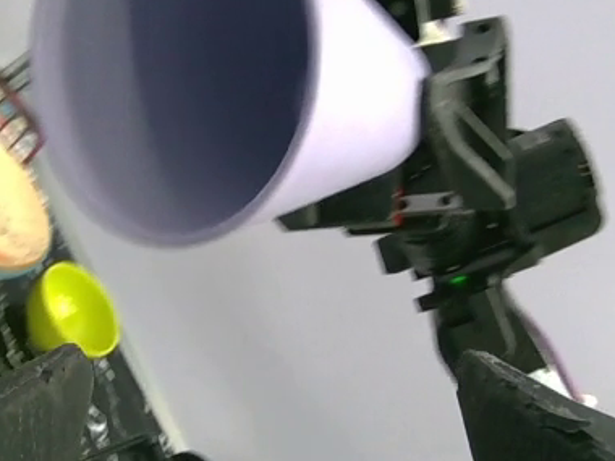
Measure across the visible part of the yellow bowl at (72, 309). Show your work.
True size ≈ 10.0 cm
Opposite edges: (26, 310), (114, 310)
Size in pixels = 114 - 26 = 88 px
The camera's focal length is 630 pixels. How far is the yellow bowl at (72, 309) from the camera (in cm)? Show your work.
Distance from the camera = focal length * true size / size in pixels = 630 * 10.0 / 88 = 71.6 cm
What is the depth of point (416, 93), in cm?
21.8
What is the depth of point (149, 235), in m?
0.16
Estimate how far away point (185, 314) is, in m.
0.90
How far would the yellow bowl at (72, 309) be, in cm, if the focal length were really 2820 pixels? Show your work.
Distance from the camera = focal length * true size / size in pixels = 2820 * 10.0 / 88 = 320.5 cm
